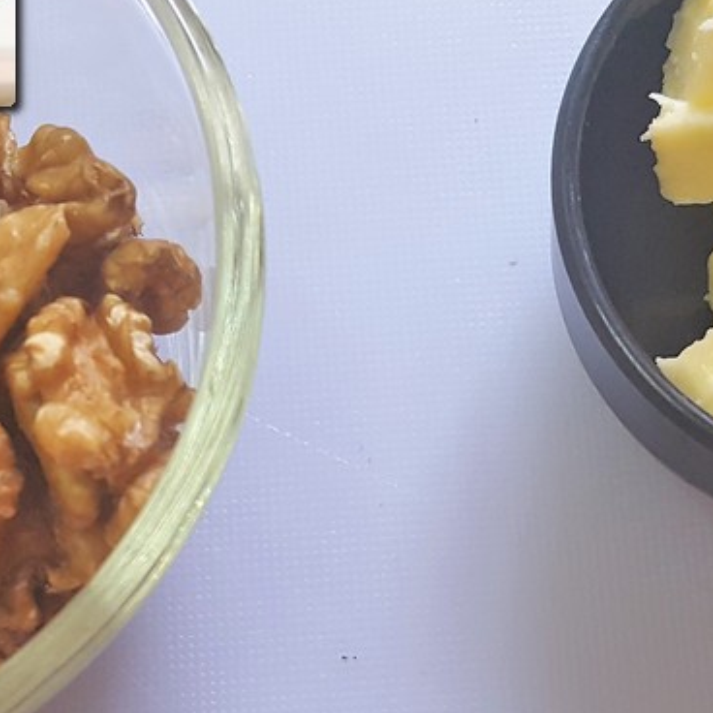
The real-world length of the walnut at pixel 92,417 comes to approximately 3.1 cm.
